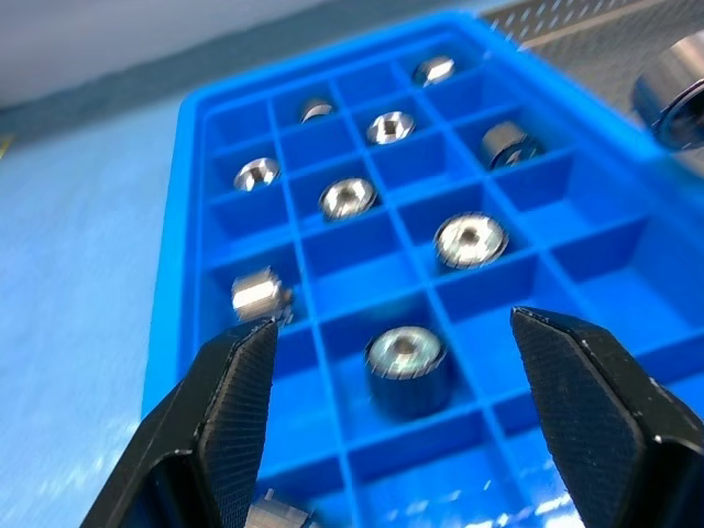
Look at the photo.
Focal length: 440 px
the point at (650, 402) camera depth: 6.5 centimeters
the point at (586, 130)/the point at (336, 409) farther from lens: The point at (586, 130)
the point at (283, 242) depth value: 21.9 centimeters
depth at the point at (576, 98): 22.1 centimeters
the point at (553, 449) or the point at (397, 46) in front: The point at (553, 449)
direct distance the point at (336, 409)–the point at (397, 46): 27.7 centimeters
